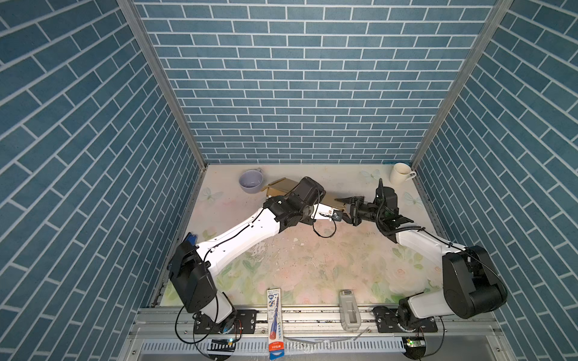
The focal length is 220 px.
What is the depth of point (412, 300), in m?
0.638
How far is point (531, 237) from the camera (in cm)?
64.1
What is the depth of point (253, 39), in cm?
80.5
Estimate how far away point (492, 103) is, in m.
0.768
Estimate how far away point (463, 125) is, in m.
0.914
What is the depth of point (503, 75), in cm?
73.1
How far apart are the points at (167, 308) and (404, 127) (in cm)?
127.1
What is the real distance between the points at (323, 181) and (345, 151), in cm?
20.8
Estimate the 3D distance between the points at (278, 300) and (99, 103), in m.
0.817
